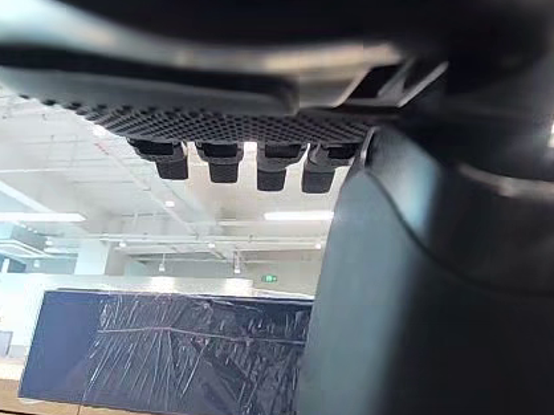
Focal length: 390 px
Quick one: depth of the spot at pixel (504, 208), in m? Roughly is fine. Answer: roughly 0.05 m
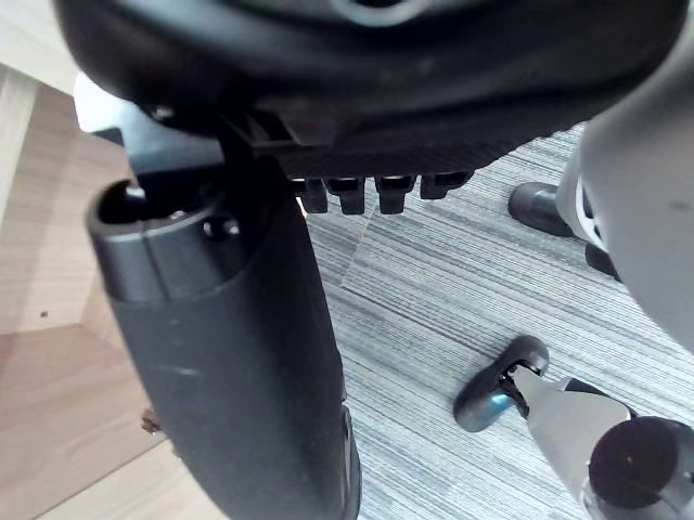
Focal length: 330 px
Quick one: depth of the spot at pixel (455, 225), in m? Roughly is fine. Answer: roughly 0.58 m
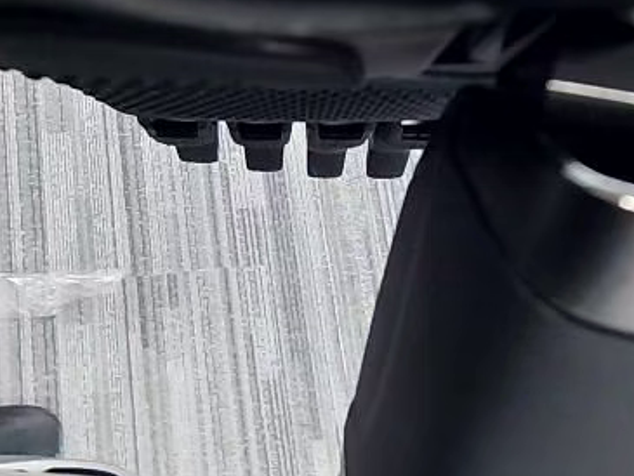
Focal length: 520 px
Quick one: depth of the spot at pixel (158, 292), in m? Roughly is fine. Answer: roughly 0.62 m
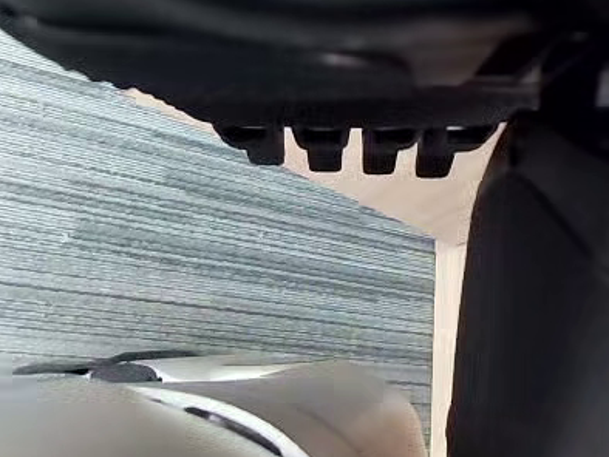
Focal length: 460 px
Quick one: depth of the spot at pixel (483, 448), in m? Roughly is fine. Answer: roughly 0.06 m
